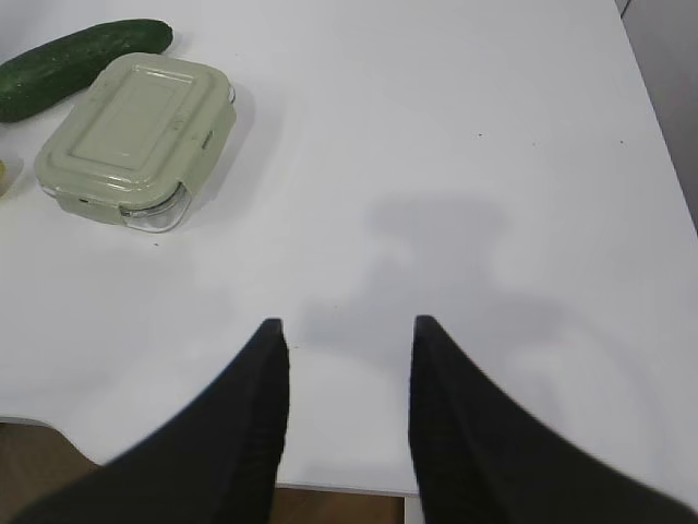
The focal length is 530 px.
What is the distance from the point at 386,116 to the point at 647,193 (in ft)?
0.736

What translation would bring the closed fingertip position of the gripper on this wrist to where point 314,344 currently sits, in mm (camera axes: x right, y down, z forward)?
(-24, 43, 237)

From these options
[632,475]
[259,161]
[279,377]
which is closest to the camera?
[279,377]

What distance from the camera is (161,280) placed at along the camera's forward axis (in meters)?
0.379

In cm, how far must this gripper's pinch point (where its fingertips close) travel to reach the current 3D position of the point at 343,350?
24.0

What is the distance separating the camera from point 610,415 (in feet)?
1.118

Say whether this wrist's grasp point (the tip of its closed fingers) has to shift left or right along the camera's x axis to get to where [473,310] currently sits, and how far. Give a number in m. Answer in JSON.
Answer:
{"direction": "right", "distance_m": 0.087}

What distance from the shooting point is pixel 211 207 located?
41.4cm

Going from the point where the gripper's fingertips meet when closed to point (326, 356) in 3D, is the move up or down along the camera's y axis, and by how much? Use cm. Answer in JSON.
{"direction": "down", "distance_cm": 5.0}

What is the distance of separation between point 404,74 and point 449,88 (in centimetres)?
4.5

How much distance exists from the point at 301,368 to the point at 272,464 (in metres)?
0.251

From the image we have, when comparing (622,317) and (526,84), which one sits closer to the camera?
(622,317)

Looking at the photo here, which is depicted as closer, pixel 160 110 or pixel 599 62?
pixel 160 110

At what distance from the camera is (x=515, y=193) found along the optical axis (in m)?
0.434

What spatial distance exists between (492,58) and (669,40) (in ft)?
0.677

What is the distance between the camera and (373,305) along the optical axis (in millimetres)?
376

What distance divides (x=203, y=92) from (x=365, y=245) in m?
0.165

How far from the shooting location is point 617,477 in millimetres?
65

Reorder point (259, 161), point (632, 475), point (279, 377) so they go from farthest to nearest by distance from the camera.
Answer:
point (259, 161) > point (632, 475) > point (279, 377)

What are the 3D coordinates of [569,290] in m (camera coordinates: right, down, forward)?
(0.157, 0.035, 0.387)

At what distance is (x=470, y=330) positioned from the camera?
36.8 centimetres

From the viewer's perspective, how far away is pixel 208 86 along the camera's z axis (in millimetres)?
402

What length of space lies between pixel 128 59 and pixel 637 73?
1.505ft

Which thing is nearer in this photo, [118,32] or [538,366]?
[538,366]

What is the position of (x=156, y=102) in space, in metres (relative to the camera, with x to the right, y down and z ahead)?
(-0.141, -0.101, 0.389)

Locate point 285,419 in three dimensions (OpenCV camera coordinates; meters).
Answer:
(-0.014, 0.038, 0.114)

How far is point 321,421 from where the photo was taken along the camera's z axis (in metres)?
0.331
